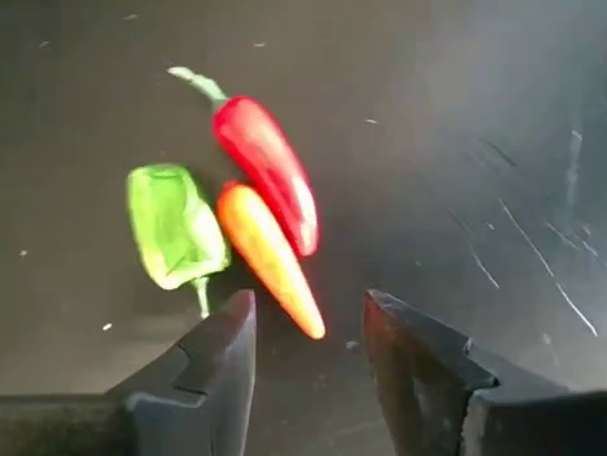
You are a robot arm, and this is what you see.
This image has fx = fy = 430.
Starting from the current fingertip position, how should the arm move in the gripper frame to reach the red chilli at column 268, row 172? 0.5 in left, 1.1 in up, 1.3 in forward
Is the orange chilli at column 270, row 258 right of the gripper or left of it? Left
Would a 1.4 in advance of the TCP along its approach vector fall short of the orange chilli at column 270, row 258? No
